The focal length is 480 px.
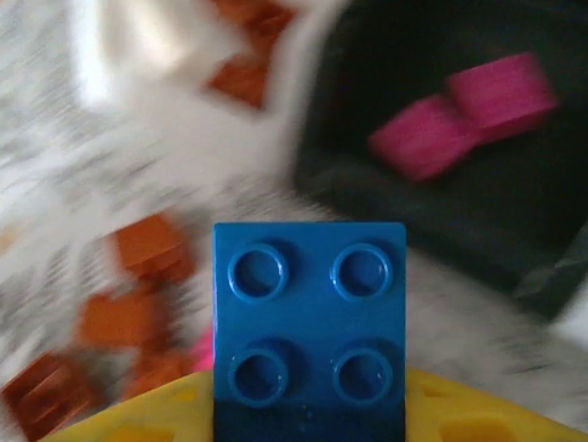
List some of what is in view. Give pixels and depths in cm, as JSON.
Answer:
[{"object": "single blue brick", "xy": [309, 327], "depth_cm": 7.7}]

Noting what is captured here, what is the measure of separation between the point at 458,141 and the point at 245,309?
162 mm

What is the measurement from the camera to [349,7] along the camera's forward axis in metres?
0.17

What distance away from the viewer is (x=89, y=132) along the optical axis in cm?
27.3

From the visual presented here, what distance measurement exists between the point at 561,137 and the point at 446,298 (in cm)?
9.6

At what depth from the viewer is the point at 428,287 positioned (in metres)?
0.21

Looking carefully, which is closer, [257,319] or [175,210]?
[257,319]

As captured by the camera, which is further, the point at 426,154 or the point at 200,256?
the point at 200,256

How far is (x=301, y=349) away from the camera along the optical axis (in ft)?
0.25

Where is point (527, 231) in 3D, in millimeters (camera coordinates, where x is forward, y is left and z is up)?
(210, -105, -5)

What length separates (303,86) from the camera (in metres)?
0.18

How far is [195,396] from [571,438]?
5.7 centimetres

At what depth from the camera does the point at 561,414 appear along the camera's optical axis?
0.19 meters

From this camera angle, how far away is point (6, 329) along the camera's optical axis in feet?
0.78

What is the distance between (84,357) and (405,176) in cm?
17.4

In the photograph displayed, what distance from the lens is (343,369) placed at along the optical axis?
7.7 cm

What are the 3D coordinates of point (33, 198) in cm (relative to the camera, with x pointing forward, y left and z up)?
(26.4, 14.5, 1.3)

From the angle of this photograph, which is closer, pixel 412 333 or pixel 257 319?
pixel 257 319
